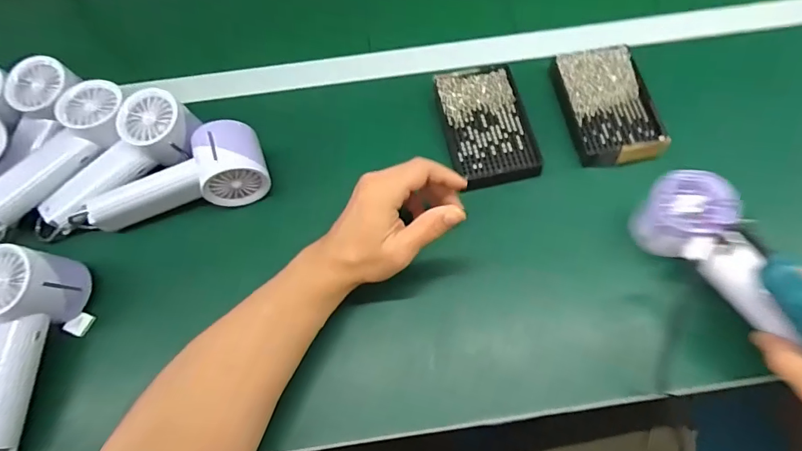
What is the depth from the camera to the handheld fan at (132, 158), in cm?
46.0
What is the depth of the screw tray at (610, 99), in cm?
49.3
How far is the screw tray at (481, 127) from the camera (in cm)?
49.2
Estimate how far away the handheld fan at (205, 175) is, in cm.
44.4
